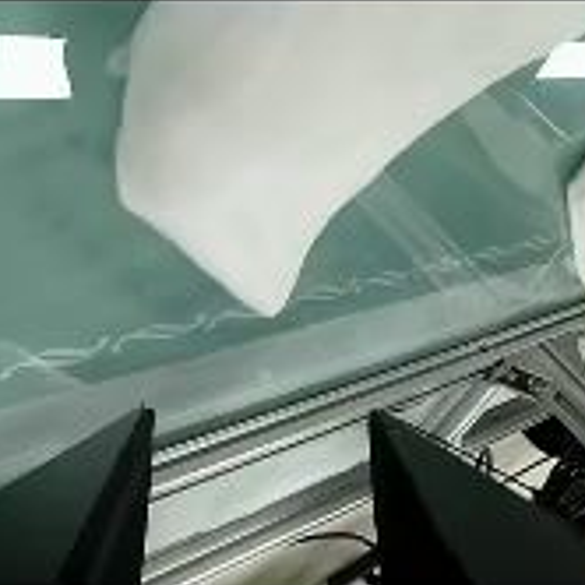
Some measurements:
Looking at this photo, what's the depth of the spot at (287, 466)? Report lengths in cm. 43
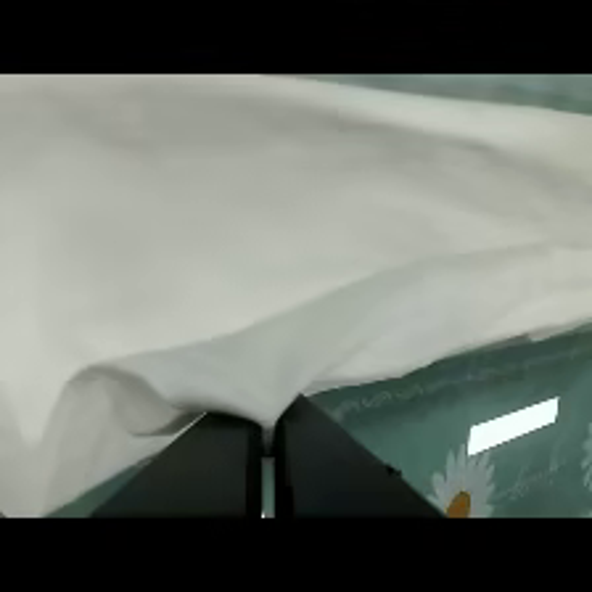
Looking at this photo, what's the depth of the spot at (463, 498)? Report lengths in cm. 51
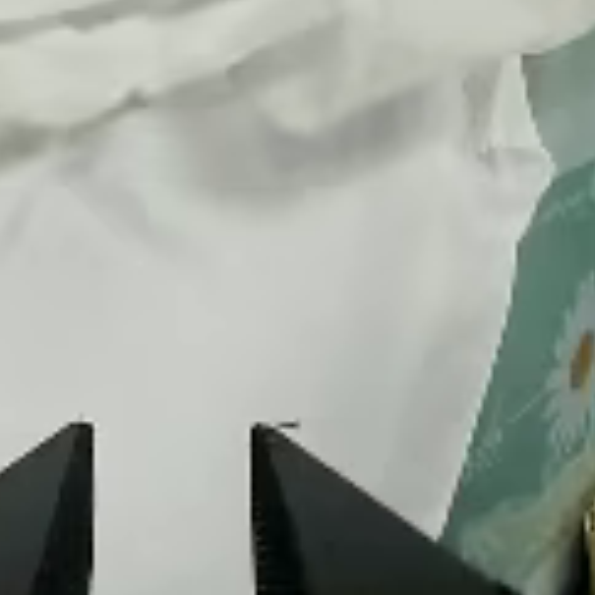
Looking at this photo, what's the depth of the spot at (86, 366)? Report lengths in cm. 35
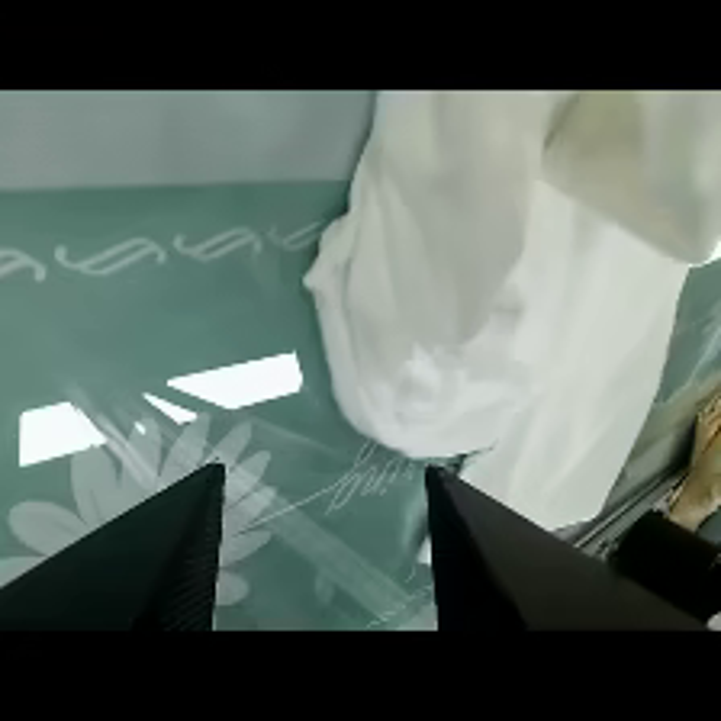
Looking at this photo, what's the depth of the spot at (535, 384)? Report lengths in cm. 41
